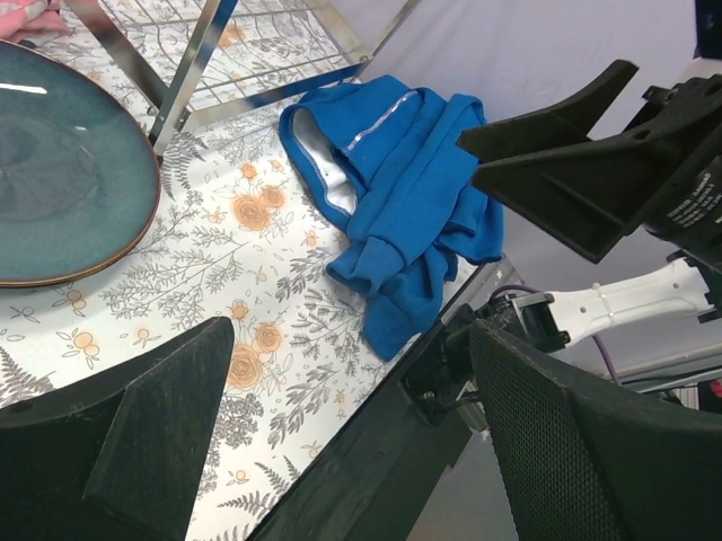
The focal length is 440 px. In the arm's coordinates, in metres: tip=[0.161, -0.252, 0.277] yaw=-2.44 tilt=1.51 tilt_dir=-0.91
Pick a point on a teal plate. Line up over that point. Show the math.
Teal plate: pixel (79, 166)
Going straight down, the gripper lands at: (128, 460)
Gap right in the picture ~ -0.108 m
Gap up in the picture ~ 0.209 m
Picture right, in the arm's axes = (cos(yaw), sin(yaw)) = (cos(-2.44), sin(-2.44)) = (-0.764, -0.645)
Picture up, in the arm's axes = (-sin(yaw), cos(yaw)) = (0.645, -0.764)
Move = gap right * picture right + gap up * picture up = -0.108 * (-0.764, -0.645) + 0.209 * (0.645, -0.764) = (0.217, -0.090) m
Target = tip + move = (0.161, -0.252) + (0.217, -0.090) = (0.378, -0.342) m
Length of the move = sqrt(0.217**2 + (-0.090)**2) = 0.235 m
Already lined up (within 0.02 m)? 0.235 >= 0.02, so no
